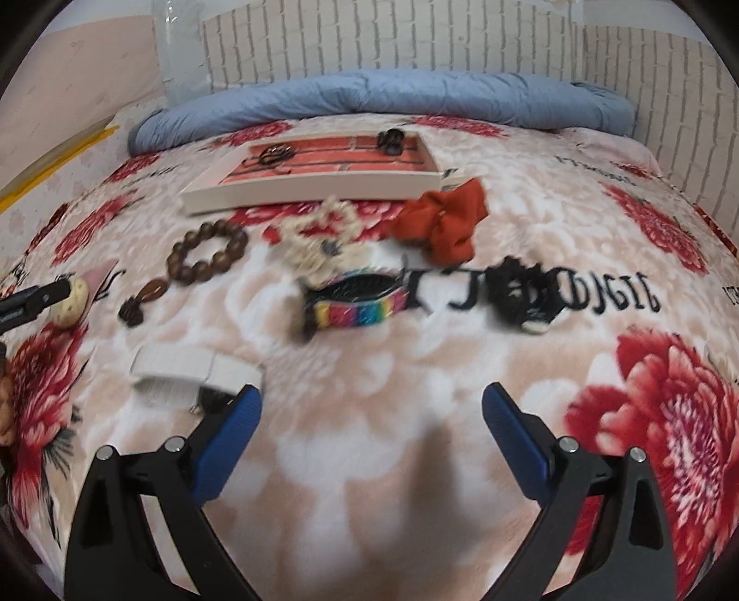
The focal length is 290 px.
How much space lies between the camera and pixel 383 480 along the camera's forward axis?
0.357 feet

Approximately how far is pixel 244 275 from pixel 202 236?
0.100m

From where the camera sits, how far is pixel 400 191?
0.296 m

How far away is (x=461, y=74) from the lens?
0.709 meters

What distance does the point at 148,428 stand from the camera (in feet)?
0.391

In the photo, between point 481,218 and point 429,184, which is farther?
point 429,184

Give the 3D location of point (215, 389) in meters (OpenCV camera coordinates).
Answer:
(-0.076, 0.042, 0.120)

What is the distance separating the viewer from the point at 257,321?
0.187m

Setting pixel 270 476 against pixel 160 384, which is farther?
pixel 160 384

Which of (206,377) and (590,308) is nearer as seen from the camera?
(206,377)

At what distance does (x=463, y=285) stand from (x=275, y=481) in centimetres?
17.8

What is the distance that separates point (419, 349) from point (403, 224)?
0.360 ft

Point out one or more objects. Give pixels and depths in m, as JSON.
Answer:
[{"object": "orange scrunchie", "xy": [444, 222], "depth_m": 0.196}, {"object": "white clip", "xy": [194, 370], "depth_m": 0.118}, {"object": "rainbow-banded clip", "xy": [356, 303], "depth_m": 0.172}]

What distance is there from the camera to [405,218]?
0.739 feet

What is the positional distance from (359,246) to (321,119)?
71.0cm

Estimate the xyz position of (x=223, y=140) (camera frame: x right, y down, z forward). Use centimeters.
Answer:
(-44.6, -49.4, 67.6)

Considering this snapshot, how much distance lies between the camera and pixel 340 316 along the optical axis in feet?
0.571

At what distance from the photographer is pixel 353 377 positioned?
14.7cm
